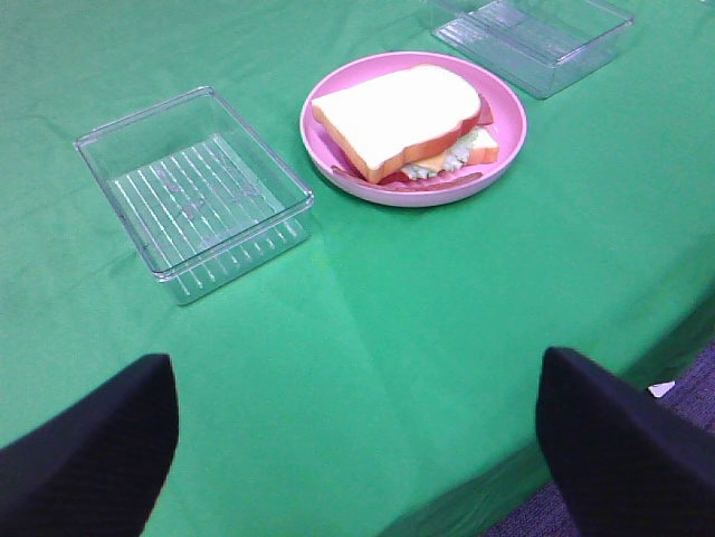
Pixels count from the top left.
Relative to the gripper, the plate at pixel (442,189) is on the right.
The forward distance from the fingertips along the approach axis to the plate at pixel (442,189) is thirty-four centimetres.
